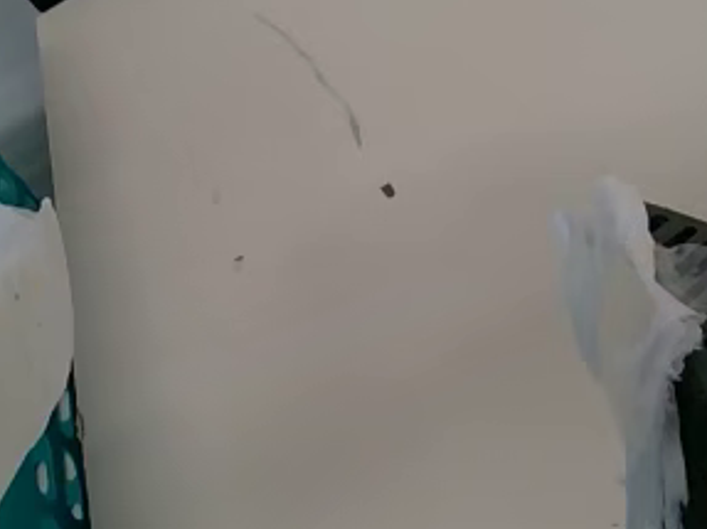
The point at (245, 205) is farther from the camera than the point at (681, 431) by 0.26 m.
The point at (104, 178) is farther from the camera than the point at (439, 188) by 0.07 m.
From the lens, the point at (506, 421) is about 0.27 m away.
